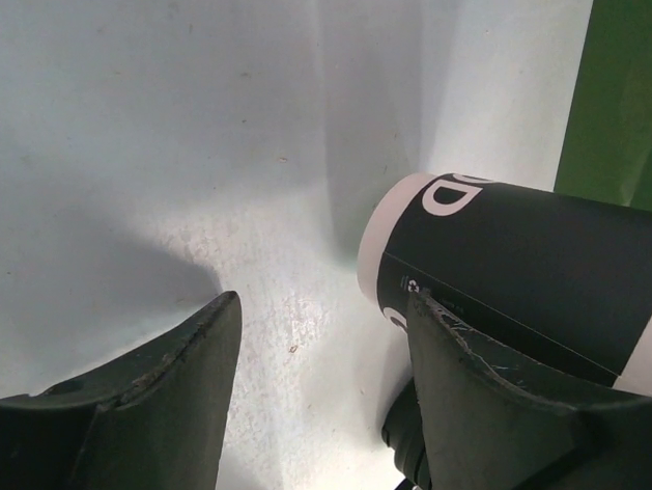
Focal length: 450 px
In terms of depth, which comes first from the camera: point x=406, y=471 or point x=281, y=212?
point x=281, y=212

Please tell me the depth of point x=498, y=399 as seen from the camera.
0.069 m

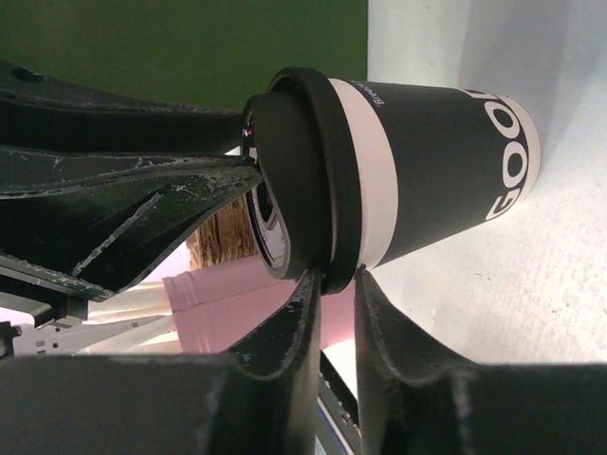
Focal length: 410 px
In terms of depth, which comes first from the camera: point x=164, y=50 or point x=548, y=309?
point x=548, y=309

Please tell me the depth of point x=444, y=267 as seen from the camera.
0.257 m

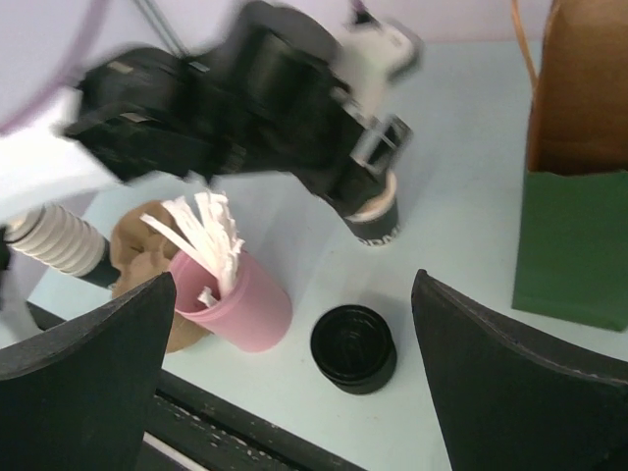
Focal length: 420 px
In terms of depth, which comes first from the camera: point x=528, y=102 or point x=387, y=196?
point x=387, y=196

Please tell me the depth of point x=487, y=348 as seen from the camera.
0.093 m

